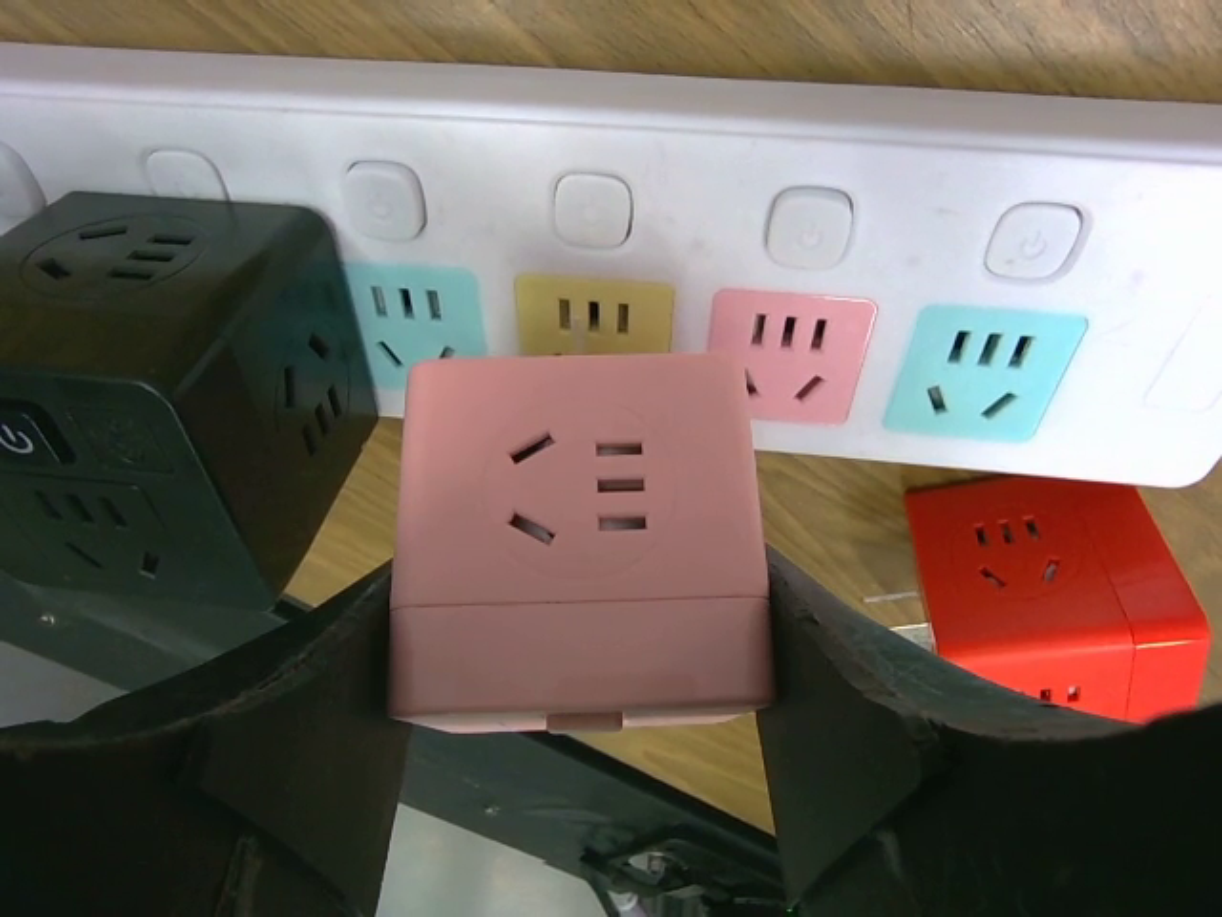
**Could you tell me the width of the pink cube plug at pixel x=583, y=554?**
58 mm

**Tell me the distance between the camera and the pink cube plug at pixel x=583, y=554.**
117 mm

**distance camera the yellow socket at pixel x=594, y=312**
169 mm

